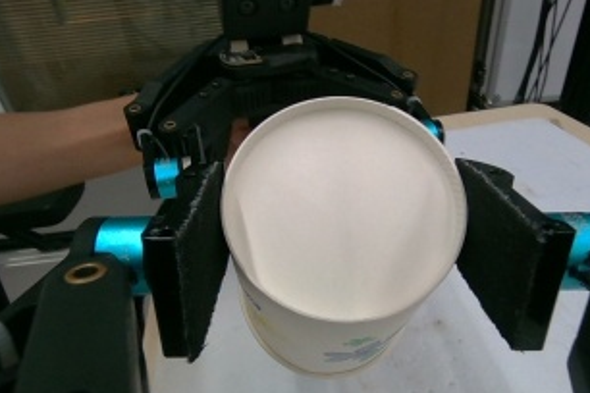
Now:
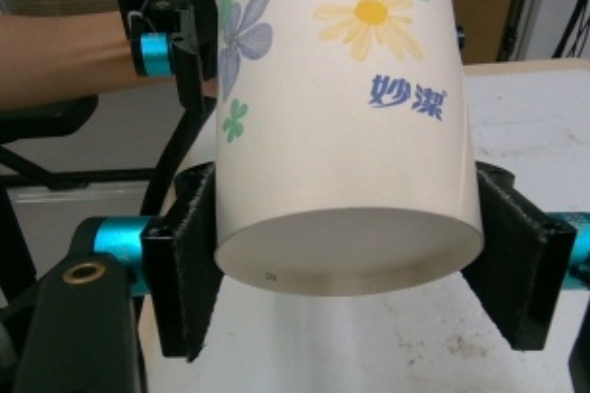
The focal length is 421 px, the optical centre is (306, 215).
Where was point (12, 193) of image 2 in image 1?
[1, 258]
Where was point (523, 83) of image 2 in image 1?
[484, 136]
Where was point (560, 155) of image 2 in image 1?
hidden
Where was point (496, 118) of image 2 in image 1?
hidden
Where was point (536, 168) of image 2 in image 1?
hidden
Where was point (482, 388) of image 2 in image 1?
out of view
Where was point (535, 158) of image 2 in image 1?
hidden
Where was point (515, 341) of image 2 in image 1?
on the gripper
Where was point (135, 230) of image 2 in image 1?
on the gripper
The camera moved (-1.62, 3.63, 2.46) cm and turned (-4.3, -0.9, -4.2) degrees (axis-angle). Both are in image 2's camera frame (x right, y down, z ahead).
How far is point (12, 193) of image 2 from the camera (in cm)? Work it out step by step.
In image 1: (1, 258)
Lens distortion: small
Corrected for the turn = (1, 258) rotated by (4.3, 0.9, 4.2) degrees = (11, 204)
Shift in y = 204 - 193 = 11 px
Pixels from centre = 204 - 215 = -11 px
Depth = (focal length * move down - pixels from centre * move ahead) / shift = (421 * 3.63 - (-11) * 2.46) / 11 = (1528.23 - (-27.06)) / 11 = 1555.29 / 11 = 141.4 cm
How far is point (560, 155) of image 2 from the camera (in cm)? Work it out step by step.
In image 1: hidden, so can't triangulate
Estimated depth ≈ 39.0 cm
